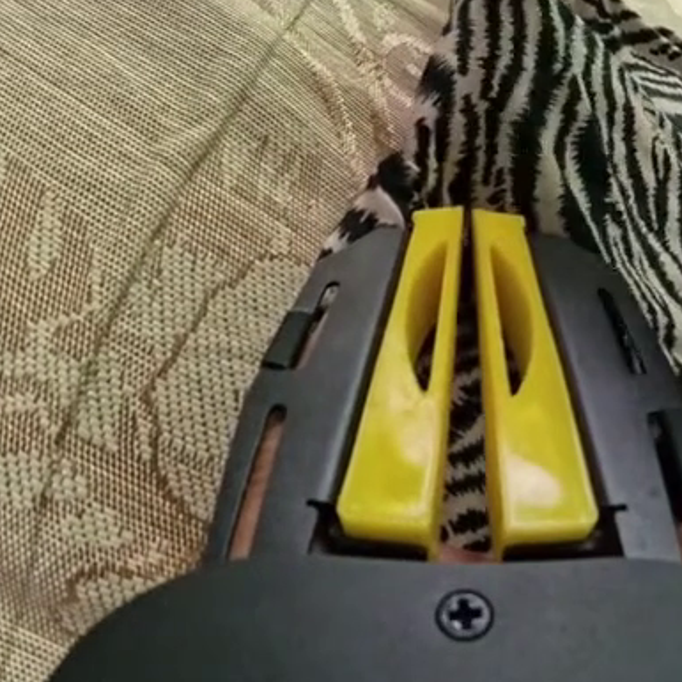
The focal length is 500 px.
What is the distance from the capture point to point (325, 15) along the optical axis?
0.20 meters

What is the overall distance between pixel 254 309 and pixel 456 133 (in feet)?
0.33

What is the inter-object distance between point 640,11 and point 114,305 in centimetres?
51.4

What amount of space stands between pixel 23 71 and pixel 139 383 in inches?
4.37

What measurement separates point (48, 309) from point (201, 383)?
48mm

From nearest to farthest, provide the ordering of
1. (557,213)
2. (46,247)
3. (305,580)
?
(305,580)
(46,247)
(557,213)

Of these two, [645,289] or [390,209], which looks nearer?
[390,209]

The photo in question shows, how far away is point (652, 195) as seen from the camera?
0.24 meters

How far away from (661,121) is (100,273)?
13.09 inches

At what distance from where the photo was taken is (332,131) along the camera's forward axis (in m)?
0.18

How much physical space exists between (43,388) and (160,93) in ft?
0.34

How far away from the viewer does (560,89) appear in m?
0.21

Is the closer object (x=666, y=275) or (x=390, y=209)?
(x=390, y=209)

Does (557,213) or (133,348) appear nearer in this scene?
(133,348)

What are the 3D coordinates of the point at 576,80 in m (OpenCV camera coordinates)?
(0.118, -0.132, 0.212)

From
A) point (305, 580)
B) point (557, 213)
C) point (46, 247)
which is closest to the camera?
point (305, 580)

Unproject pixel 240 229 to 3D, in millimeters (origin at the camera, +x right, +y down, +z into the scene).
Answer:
(-34, -35, 162)

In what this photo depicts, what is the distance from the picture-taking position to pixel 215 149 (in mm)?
164

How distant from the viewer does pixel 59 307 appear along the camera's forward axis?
13.5 centimetres

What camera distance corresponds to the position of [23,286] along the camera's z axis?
0.13 metres

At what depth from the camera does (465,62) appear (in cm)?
18.7

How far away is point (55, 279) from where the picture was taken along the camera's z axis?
136 mm

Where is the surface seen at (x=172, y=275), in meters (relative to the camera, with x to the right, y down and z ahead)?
(-0.051, -0.018, 0.150)
